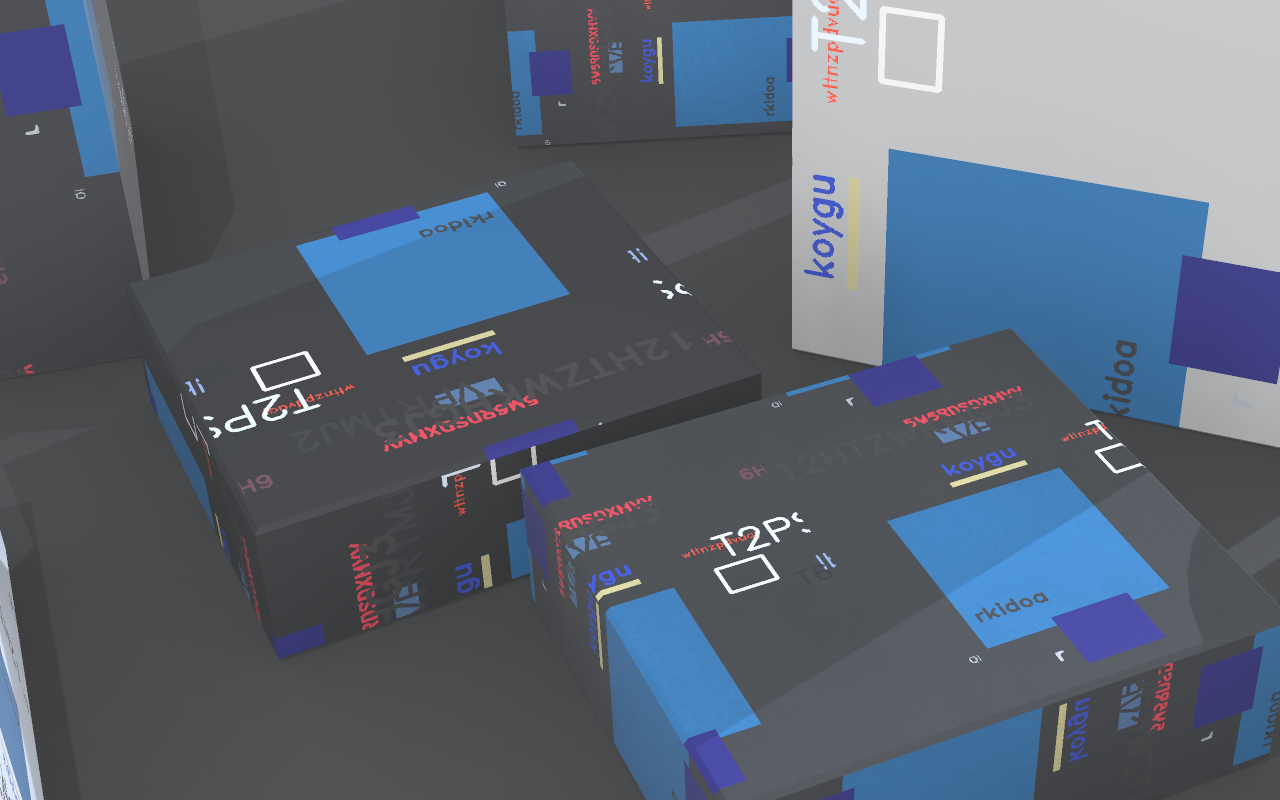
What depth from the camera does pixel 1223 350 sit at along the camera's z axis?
0.360 meters

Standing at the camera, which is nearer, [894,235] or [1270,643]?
[1270,643]

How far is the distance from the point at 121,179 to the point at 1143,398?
17.9 cm

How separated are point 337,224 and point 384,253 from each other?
0.060 m

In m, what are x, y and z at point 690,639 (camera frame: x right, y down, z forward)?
(0.007, 0.032, 0.297)

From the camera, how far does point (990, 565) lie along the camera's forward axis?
30.6cm

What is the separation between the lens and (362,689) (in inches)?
13.04

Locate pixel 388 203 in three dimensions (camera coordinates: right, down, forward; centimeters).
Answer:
(-5.0, -3.9, 44.1)

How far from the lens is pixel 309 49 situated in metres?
0.494

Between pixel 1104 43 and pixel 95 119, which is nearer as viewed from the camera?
pixel 1104 43

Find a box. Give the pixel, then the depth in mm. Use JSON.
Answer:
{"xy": [416, 390], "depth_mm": 346}

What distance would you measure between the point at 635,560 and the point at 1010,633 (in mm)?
53

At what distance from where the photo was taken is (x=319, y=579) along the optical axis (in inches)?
13.03

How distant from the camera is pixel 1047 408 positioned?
33.4 cm

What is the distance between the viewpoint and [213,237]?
0.433 m

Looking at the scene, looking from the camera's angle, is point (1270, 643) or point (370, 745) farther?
point (370, 745)

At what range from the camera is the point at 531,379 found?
347mm

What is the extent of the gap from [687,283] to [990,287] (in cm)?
6.6
